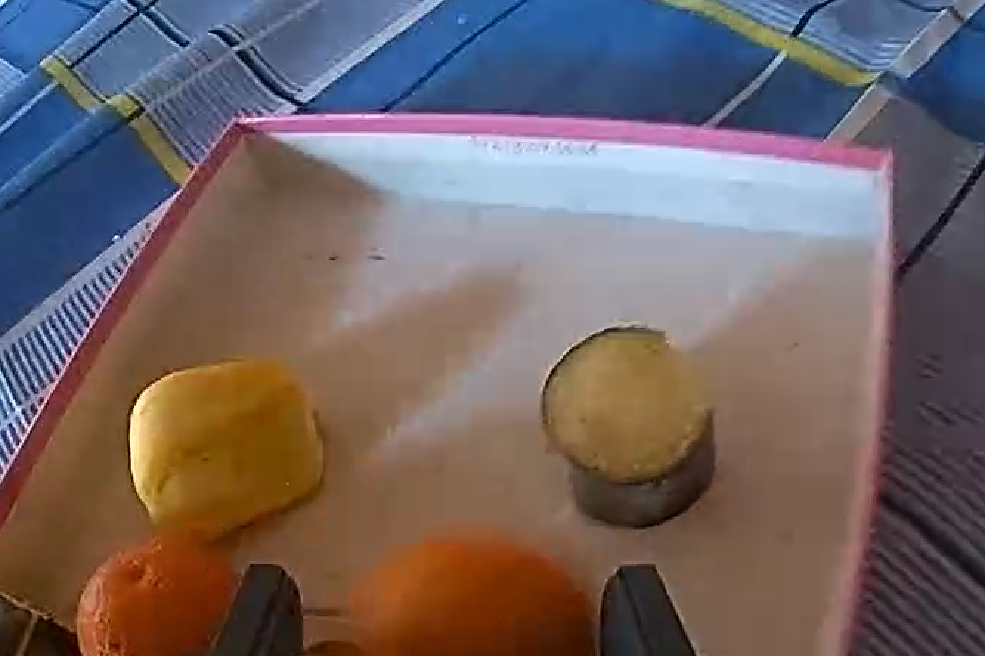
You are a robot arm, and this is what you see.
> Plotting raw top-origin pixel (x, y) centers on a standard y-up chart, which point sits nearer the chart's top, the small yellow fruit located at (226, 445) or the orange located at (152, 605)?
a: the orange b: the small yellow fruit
a: the orange
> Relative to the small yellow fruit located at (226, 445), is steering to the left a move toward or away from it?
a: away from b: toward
b: toward
